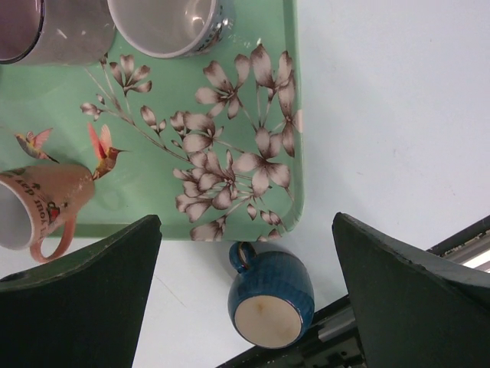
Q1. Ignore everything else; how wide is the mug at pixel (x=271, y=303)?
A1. about 8.1cm

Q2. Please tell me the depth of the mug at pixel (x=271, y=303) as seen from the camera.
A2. about 26.9cm

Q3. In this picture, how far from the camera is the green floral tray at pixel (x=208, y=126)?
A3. about 28.4cm

